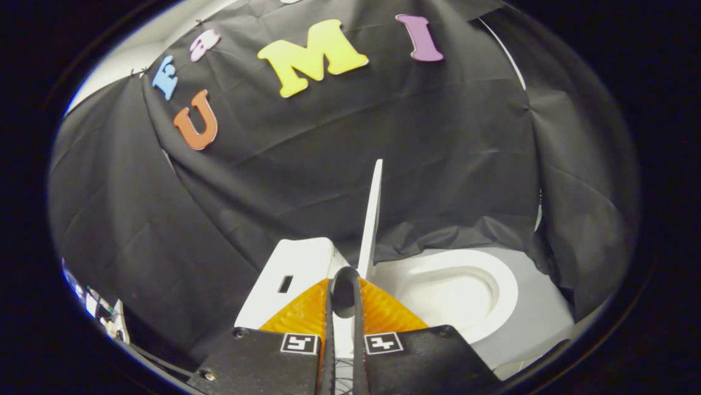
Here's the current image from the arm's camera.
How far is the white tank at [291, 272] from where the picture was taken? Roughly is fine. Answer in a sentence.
From where the picture was taken, the white tank at [291, 272] is about 43 cm away.

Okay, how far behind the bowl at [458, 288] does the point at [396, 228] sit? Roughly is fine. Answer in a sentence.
The point at [396, 228] is farther from the camera than the bowl at [458, 288] by 74 cm.

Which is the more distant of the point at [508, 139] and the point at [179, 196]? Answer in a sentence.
When the point at [508, 139] and the point at [179, 196] are compared by camera distance, the farther is the point at [179, 196].

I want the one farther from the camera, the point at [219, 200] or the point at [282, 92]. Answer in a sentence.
For the point at [219, 200] versus the point at [282, 92], the deeper object is the point at [219, 200].

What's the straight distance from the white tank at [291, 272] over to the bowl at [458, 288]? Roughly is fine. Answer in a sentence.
Measured in 3D, the distance from the white tank at [291, 272] to the bowl at [458, 288] is 43 cm.

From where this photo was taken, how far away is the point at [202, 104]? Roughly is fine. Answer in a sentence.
Seen from the camera, the point at [202, 104] lies at a depth of 69 cm.

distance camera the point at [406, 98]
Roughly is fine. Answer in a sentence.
The point at [406, 98] appears at a camera distance of 69 cm.

